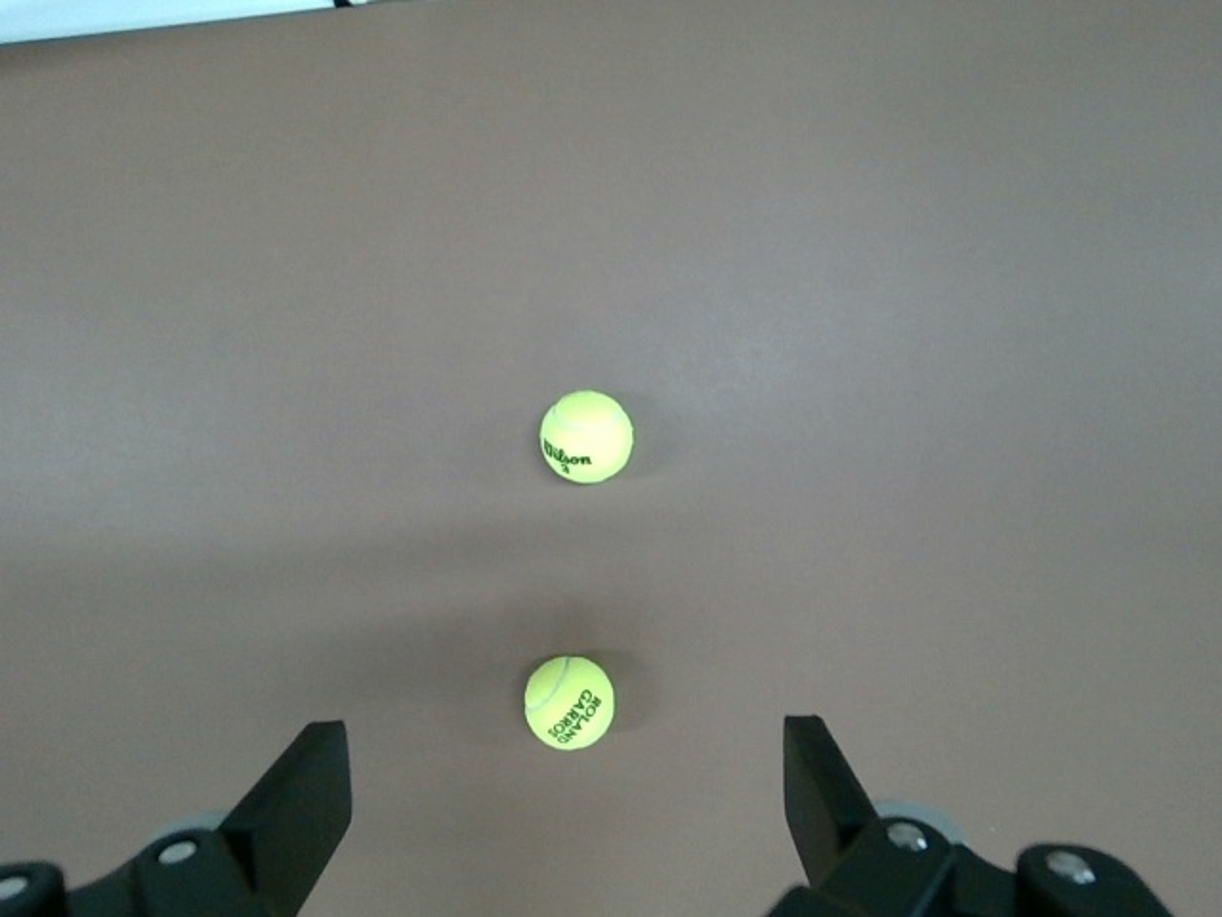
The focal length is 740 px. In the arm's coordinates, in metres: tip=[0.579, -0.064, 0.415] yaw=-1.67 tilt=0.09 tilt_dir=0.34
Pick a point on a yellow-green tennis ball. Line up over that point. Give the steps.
Yellow-green tennis ball: pixel (569, 696)
Where the gripper would land: (617, 519)
Error right in the image ~ -0.034 m
Error up in the image ~ -0.121 m
Image right, in the arm's axes = (cos(yaw), sin(yaw)) = (cos(-1.67), sin(-1.67)) = (-0.099, -0.995)
Image up, in the arm's axes = (-sin(yaw), cos(yaw)) = (0.995, -0.099)
Move = error right * image right + error up * image up = -0.034 * (-0.099, -0.995) + (-0.121) * (0.995, -0.099) = (-0.117, 0.046) m
Goal = tip + move = (0.579, -0.064) + (-0.117, 0.046) = (0.462, -0.018) m
Distance to move = sqrt((-0.117)**2 + 0.046**2) = 0.126 m
Lined up to begin with (within 0.02 m)? 0.126 >= 0.02, so no
